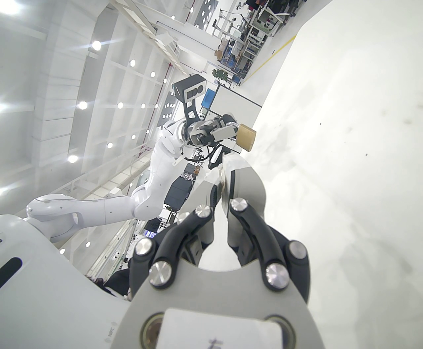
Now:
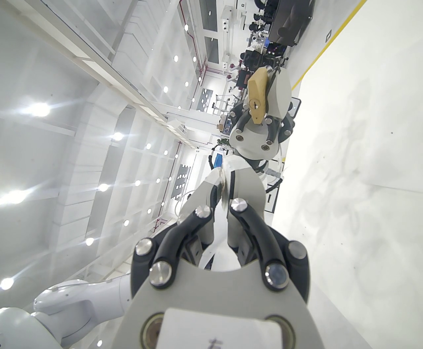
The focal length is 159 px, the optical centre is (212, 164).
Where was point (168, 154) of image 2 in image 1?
[155, 77]
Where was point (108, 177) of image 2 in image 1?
[87, 94]
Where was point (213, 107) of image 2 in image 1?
[214, 25]
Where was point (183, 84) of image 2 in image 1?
out of view
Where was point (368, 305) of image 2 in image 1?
hidden
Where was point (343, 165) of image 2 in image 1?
[286, 135]
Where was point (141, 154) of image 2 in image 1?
[124, 72]
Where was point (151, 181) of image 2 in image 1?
[135, 105]
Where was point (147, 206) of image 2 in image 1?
[131, 132]
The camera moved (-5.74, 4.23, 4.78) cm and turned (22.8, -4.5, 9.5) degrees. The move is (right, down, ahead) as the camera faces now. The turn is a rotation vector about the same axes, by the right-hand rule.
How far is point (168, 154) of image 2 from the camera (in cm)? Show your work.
Same point in image 1: (155, 77)
Lens distortion: small
With the camera's turn undone = (155, 77) rotated by (-22.8, 4.5, -9.5) degrees = (167, 156)
Disparity in y = 156 - 154 = 2 px, too small to triangulate
Depth ≈ 610.3 cm
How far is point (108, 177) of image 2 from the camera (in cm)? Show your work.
Same point in image 1: (87, 94)
Lens distortion: too large to triangulate
Depth ≈ 374.5 cm
